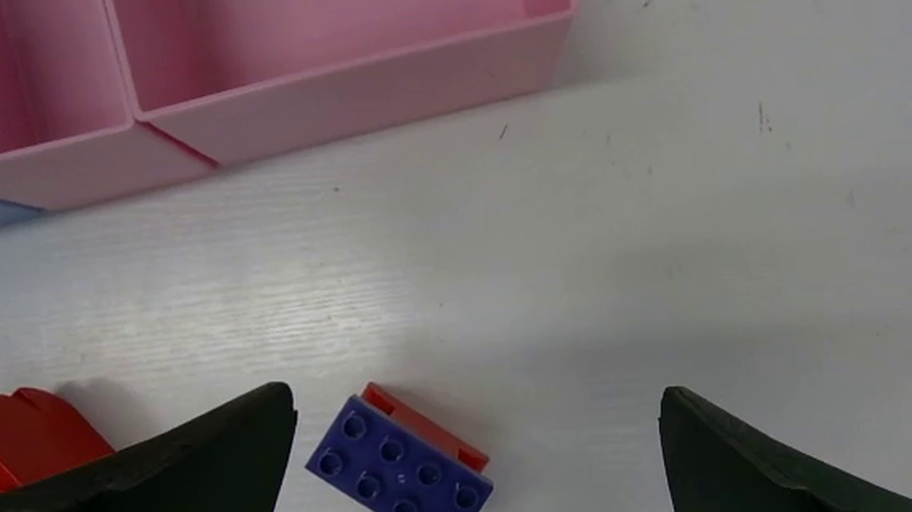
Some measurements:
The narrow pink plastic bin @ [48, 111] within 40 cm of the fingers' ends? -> Yes.
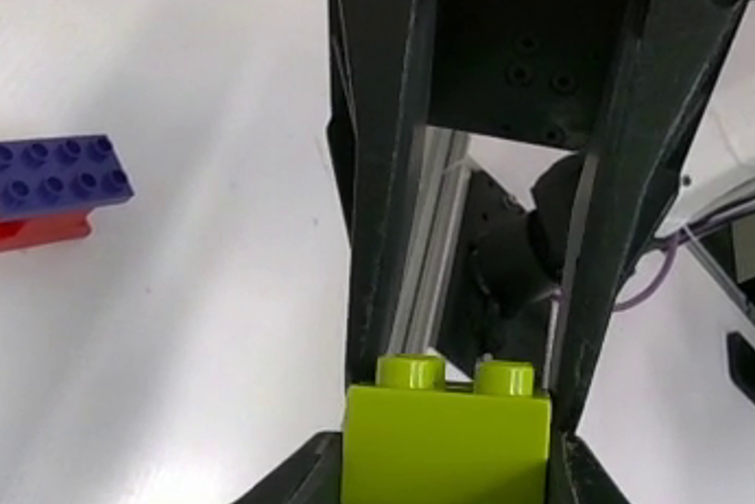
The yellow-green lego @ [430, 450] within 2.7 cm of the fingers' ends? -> Yes.
